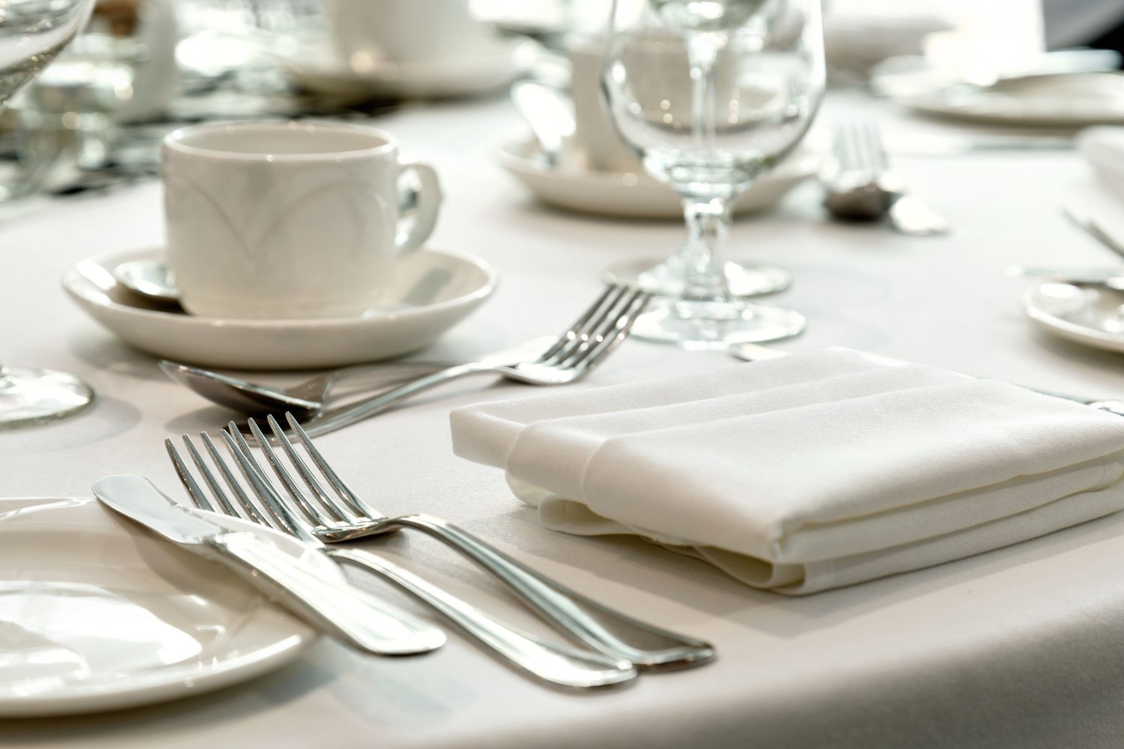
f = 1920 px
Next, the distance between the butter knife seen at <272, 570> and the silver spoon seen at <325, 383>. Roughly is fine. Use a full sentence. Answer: Measured in 3D, the distance from the butter knife seen at <272, 570> to the silver spoon seen at <325, 383> is 20 cm.
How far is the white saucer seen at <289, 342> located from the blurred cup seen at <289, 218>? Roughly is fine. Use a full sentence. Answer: The vector from the white saucer seen at <289, 342> to the blurred cup seen at <289, 218> has a length of 5 cm.
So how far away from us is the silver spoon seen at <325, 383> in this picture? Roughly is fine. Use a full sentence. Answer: Relative to the camera, the silver spoon seen at <325, 383> sits at a depth of 67 cm.
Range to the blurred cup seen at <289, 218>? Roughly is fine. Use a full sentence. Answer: The blurred cup seen at <289, 218> sits 71 cm from the camera.
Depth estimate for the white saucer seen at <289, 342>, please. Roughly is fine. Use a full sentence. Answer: The camera sees the white saucer seen at <289, 342> at a depth of 69 cm.
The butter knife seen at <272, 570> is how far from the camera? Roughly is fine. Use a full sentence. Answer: The photo places the butter knife seen at <272, 570> at a depth of 48 cm.
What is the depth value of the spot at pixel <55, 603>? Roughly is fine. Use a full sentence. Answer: The photo places the spot at pixel <55, 603> at a depth of 49 cm.
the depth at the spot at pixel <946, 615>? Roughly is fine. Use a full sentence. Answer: The z-distance from the camera to the spot at pixel <946, 615> is 51 cm.
